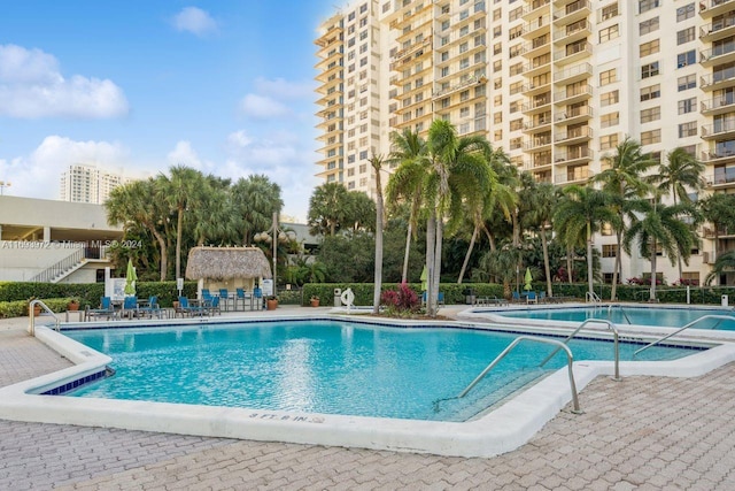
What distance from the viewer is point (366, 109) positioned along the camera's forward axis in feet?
255

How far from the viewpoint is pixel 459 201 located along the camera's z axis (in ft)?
64.2

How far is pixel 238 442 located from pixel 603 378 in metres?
5.93

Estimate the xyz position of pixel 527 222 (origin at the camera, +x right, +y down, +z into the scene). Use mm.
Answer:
(11496, -1648, 35500)

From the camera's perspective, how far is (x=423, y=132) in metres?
67.8

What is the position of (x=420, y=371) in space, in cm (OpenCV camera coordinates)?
(112, 266, 1041)

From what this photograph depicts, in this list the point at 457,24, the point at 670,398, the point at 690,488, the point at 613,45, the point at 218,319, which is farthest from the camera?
the point at 457,24

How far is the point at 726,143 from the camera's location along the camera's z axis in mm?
40938

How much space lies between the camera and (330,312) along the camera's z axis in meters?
22.6

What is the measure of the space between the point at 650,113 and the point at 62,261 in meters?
49.0

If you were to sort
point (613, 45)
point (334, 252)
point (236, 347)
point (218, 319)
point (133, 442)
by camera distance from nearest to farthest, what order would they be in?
point (133, 442) → point (236, 347) → point (218, 319) → point (334, 252) → point (613, 45)

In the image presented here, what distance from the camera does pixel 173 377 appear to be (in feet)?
32.8

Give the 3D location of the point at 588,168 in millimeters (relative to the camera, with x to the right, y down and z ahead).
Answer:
(21436, -7461, 47969)

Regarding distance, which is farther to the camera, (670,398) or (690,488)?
(670,398)

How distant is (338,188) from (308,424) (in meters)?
42.2

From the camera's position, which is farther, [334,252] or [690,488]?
[334,252]

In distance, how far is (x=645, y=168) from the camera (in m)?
35.1

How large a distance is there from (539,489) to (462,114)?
209 ft

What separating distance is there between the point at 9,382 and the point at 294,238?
26788mm

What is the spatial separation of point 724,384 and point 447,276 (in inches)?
1303

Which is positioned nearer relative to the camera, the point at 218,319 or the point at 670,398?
the point at 670,398

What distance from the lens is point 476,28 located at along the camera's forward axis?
205 feet

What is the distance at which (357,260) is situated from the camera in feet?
112
